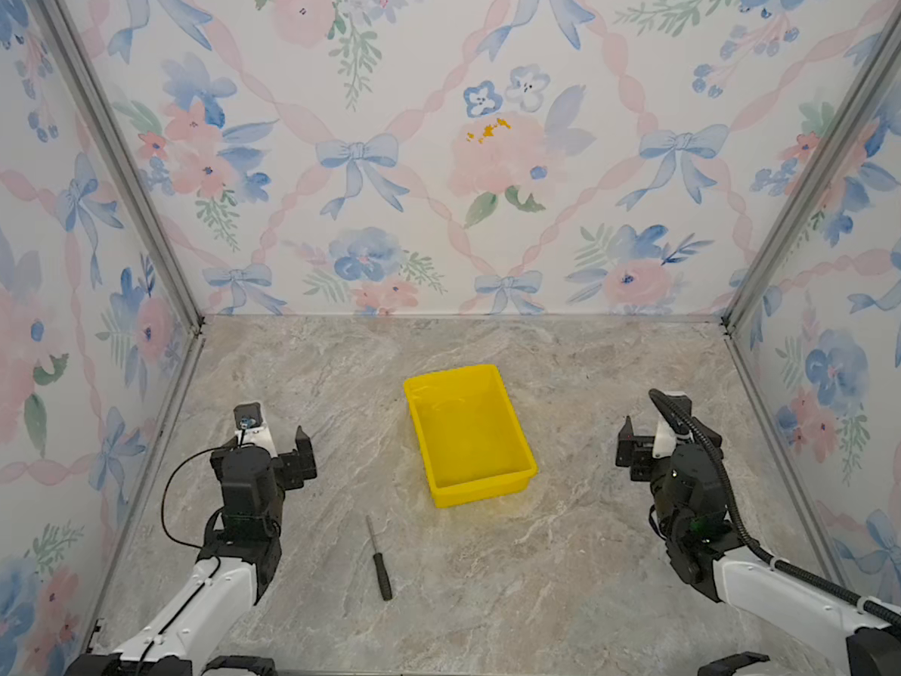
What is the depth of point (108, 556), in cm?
95.0
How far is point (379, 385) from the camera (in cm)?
111.7
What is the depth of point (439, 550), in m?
0.907
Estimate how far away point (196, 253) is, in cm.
113.6
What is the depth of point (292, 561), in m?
0.896
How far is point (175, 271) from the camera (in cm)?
114.2
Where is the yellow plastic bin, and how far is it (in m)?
(481, 452), 1.001 m
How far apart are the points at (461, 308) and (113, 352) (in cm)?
68.1
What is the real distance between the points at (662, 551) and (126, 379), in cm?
96.5
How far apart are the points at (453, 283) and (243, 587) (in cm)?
77.4
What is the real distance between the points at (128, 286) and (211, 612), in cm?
71.0
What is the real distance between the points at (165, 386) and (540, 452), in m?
0.774
